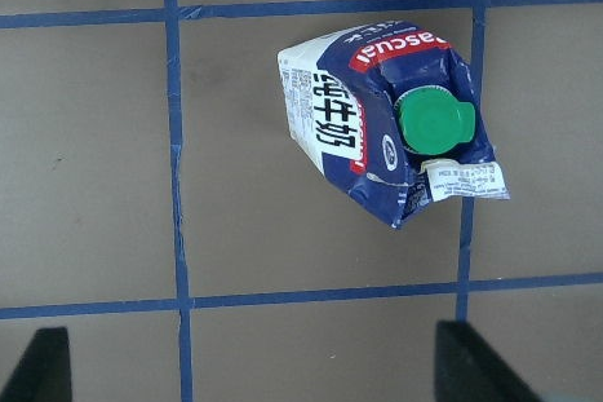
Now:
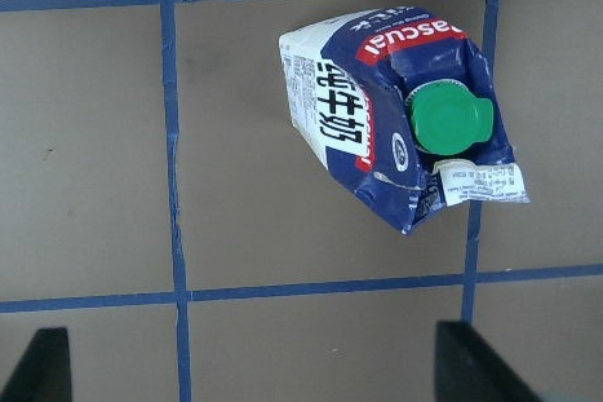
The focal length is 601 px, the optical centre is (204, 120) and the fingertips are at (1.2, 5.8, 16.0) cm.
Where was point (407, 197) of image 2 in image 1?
[396, 193]
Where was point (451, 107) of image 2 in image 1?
[436, 111]
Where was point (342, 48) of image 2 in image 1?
[336, 59]
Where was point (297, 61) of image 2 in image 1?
[295, 74]
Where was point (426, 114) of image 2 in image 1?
[413, 117]
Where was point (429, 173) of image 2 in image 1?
[417, 172]
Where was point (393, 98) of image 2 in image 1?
[382, 103]
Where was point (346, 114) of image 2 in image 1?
[341, 121]
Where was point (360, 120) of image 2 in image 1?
[354, 126]
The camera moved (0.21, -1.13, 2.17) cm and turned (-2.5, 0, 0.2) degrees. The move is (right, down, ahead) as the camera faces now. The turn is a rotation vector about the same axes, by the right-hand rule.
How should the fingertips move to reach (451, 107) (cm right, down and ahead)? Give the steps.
In image 1: (436, 111)
Lens distortion: small
Corrected for the turn = (436, 111) rotated by (2.5, 0, -0.2) degrees = (436, 84)
Shift in y = 84 - 107 = -23 px
Pixels from centre = 84 - 120 = -36 px
Depth = (focal length × move down - pixels from centre × move ahead) / shift = (601 × (-1.13) - (-36) × 2.17) / (-23) = (-679.13 - (-78.12)) / (-23) = -601.01 / (-23) = 26.1 cm
Right of the camera = (x - centre x) × depth / focal length = (451 - 204) × 26.1 / 601 = 10.7 cm
Down from the camera = (y - centre y) × depth / focal length = (107 - 120) × 26.1 / 601 = -0.6 cm
From the fingertips = (right, down, depth) - fingertips = (10.7, -0.6, 26.1) - (1.2, 5.8, 16.0) = (9.5, -6.4, 10.1) cm
Between the fingers? no
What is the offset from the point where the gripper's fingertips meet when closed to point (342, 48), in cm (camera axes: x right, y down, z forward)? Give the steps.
In image 1: (336, 59)
Lens distortion: small
Corrected for the turn = (336, 59) rotated by (2.5, 0, -0.2) degrees = (336, 32)
Shift in y = 32 - 48 = -16 px
Pixels from centre = 32 - 120 = -88 px
Depth = (focal length × move down - pixels from centre × move ahead) / shift = (601 × (-1.13) - (-88) × 2.17) / (-16) = (-679.13 - (-190.96)) / (-16) = -488.17 / (-16) = 30.5 cm
Right of the camera = (x - centre x) × depth / focal length = (342 - 204) × 30.5 / 601 = 7.0 cm
Down from the camera = (y - centre y) × depth / focal length = (48 - 120) × 30.5 / 601 = -3.7 cm
From the fingertips = (right, down, depth) - fingertips = (7.0, -3.7, 30.5) - (1.2, 5.8, 16.0) = (5.8, -9.5, 14.5) cm
Between the fingers? no
